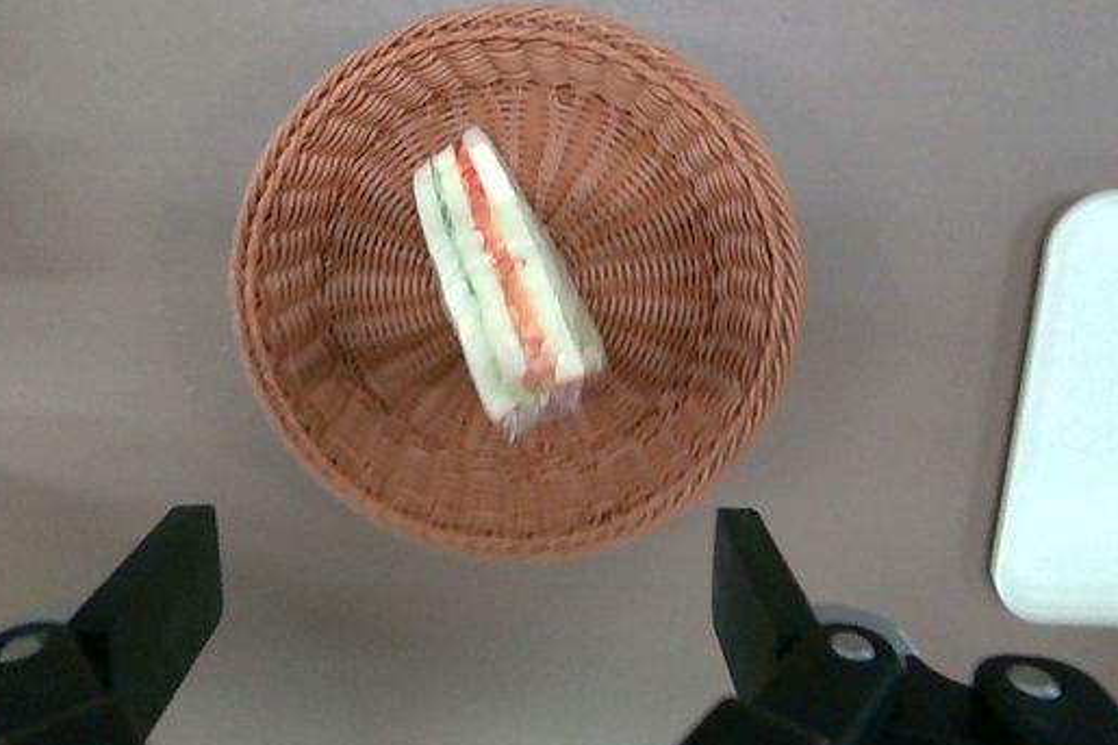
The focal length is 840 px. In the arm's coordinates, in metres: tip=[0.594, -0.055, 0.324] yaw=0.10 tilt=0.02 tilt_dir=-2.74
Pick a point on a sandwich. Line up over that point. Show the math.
Sandwich: at (498, 289)
Going straight down, the gripper lands at: (516, 280)
Error right in the picture ≈ -0.008 m
Error up in the picture ≈ -0.004 m
Picture right, in the arm's axes = (cos(yaw), sin(yaw)) = (cos(0.10), sin(0.10)) = (0.995, 0.100)
Picture up, in the arm's axes = (-sin(yaw), cos(yaw)) = (-0.100, 0.995)
Move = error right × picture right + error up × picture up = -0.008 × (0.995, 0.100) + (-0.004) × (-0.100, 0.995) = (-0.008, -0.005) m
New position = tip + move = (0.594, -0.055) + (-0.008, -0.005) = (0.586, -0.060) m
Distance to move = √((-0.008)² + (-0.005)²) = 0.009 m
Lined up already (within 0.02 m)? 0.009 < 0.02, so yes
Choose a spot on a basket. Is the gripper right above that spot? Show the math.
Basket: at (322, 370)
Going straight down, the gripper lands at: (516, 280)
Error right in the picture ≈ -0.112 m
Error up in the picture ≈ -0.067 m
Picture right, in the arm's axes = (cos(yaw), sin(yaw)) = (cos(0.10), sin(0.10)) = (0.995, 0.100)
Picture up, in the arm's axes = (-sin(yaw), cos(yaw)) = (-0.100, 0.995)
Move = error right × picture right + error up × picture up = -0.112 × (0.995, 0.100) + (-0.067) × (-0.100, 0.995) = (-0.105, -0.078) m
New position = tip + move = (0.594, -0.055) + (-0.105, -0.078) = (0.489, -0.133) m
Distance to move = √((-0.105)² + (-0.078)²) = 0.131 m
Lined up (within 0.02 m)? 0.131 ≥ 0.02, so no
